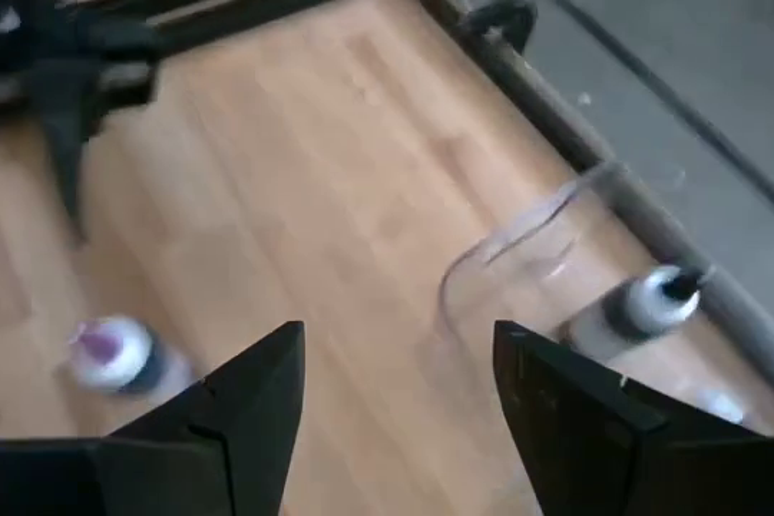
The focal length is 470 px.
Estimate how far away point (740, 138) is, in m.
1.63
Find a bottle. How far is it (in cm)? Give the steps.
Pixel: (650, 303)
Edges: (623, 282), (649, 338)
Size in the image = sqrt((649 - 623)^2 + (338 - 282)^2) = 62 px
Real size ≈ 3.3 cm
Distance from the camera = focal length * real size / size in the image = 470 * 3.3 / 62 = 25.0 cm
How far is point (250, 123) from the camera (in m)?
0.38
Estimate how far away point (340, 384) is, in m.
0.30
